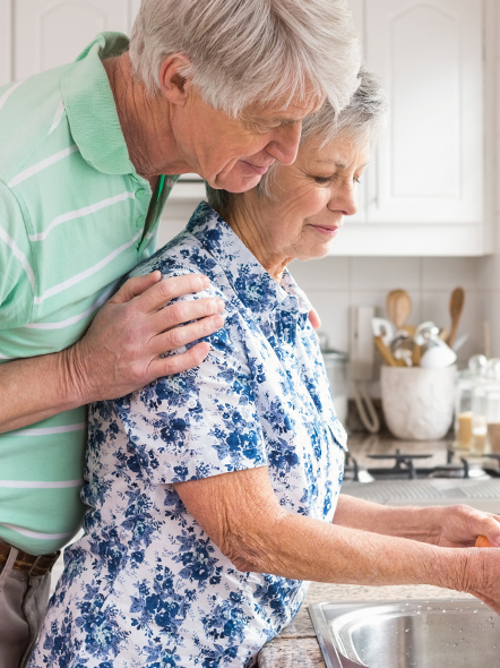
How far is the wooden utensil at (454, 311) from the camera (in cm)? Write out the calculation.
Endpoints: (459, 286), (449, 344)
True size ≈ 17.4 cm
Size in pixels = √((459 - 449)² + (344 - 286)²) = 59 px
Focal length ≈ 820 px
Distance from the camera = focal length × true size / size in pixels = 820 × 17.4 / 59 = 241.8 cm
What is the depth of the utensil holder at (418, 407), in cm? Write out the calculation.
Endpoints: (382, 401), (454, 401)
True size ≈ 20.2 cm
Size in pixels = 454 - 382 = 72 px
Distance from the camera = focal length × true size / size in pixels = 820 × 20.2 / 72 = 230.1 cm
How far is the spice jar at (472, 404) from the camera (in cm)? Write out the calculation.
Endpoints: (471, 357), (471, 454)
True size ≈ 24.7 cm
Size in pixels = 454 - 357 = 97 px
Distance from the camera = focal length × true size / size in pixels = 820 × 24.7 / 97 = 208.8 cm
